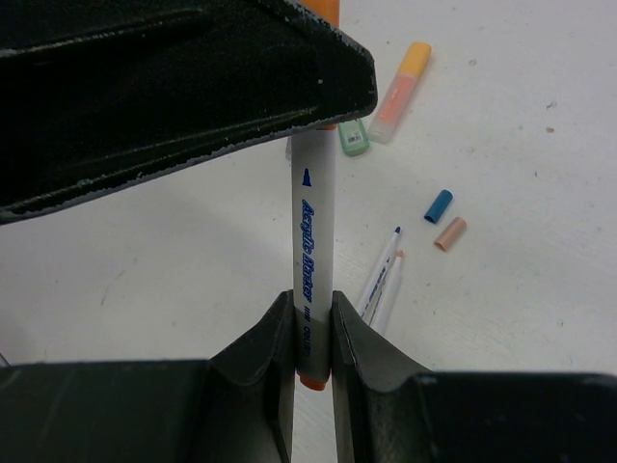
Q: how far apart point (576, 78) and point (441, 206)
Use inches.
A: The 3D distance between point (576, 78) and point (441, 206) comes to 7.2 inches.
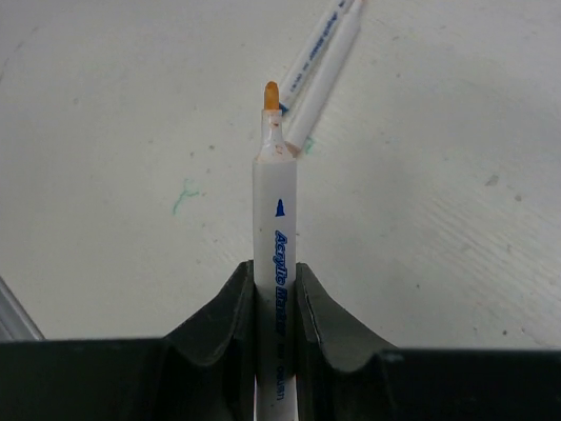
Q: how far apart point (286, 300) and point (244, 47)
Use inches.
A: The 3D distance between point (286, 300) and point (244, 47) comes to 8.4 inches.
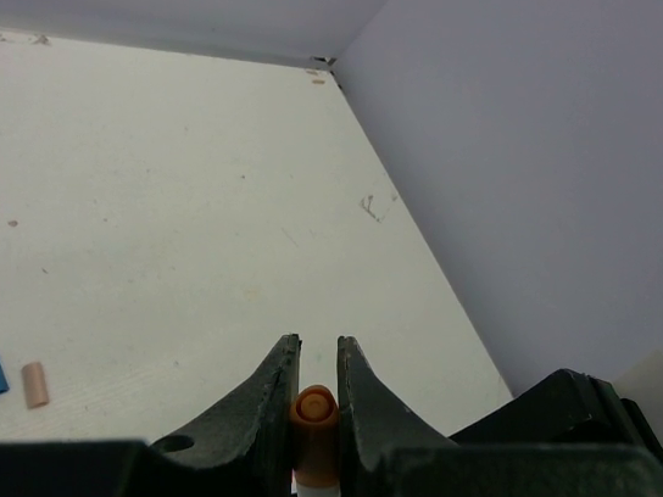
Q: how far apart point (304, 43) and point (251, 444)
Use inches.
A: The 3D distance between point (304, 43) and point (251, 444) comes to 31.5 inches.
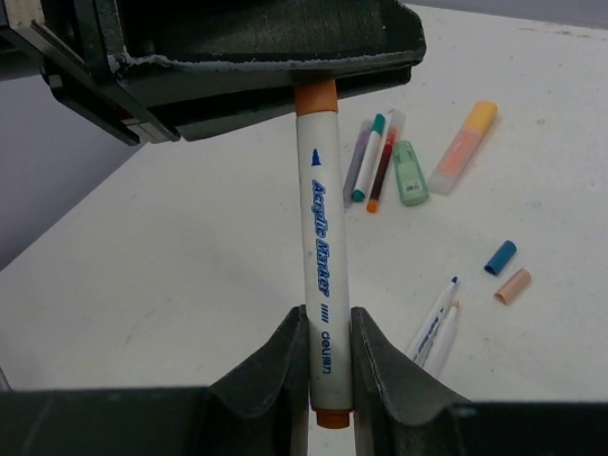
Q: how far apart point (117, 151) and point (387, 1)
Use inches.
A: The 3D distance between point (117, 151) and point (387, 1) comes to 25.1 inches.
